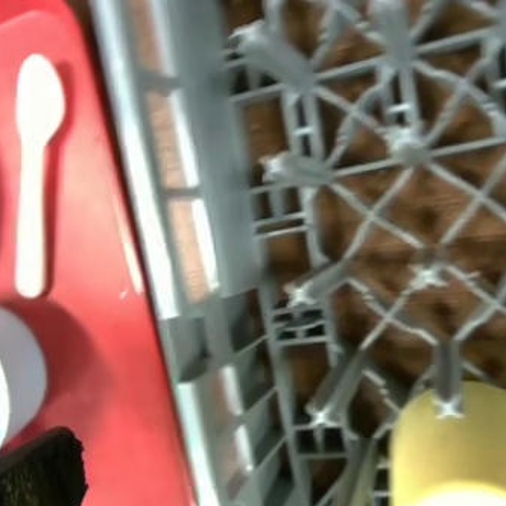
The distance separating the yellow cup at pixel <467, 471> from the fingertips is 11 cm.
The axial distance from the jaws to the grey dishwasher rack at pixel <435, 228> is 18 cm.
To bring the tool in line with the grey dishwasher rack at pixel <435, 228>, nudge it right.
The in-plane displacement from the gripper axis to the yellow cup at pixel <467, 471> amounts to 6 cm right and 7 cm down.
